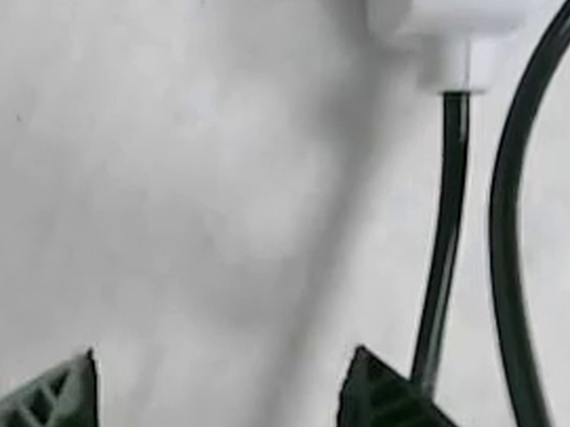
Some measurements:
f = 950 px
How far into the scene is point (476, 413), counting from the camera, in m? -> 0.159 m
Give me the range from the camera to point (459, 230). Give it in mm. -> 142 mm
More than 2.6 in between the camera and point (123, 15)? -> yes
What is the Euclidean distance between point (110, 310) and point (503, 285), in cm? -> 5.9 cm
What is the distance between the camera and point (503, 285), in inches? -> 5.3 in
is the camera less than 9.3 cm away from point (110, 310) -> no
